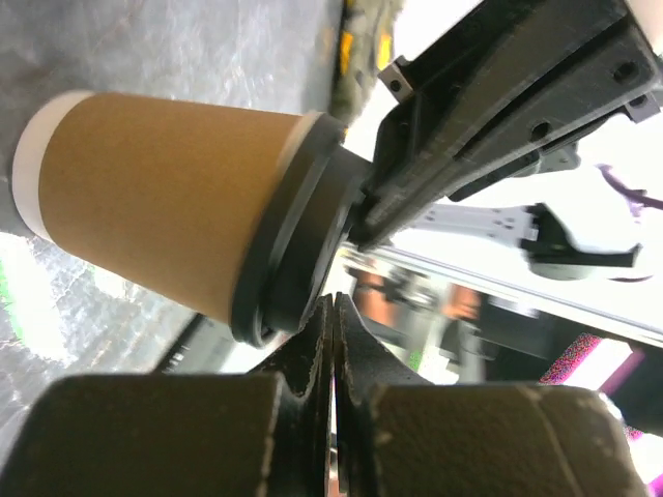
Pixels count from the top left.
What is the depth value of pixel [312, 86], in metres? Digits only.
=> 0.492
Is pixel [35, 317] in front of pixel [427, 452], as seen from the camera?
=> No
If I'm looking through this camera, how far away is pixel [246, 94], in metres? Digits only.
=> 0.303
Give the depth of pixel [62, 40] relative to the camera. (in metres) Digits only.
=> 0.137
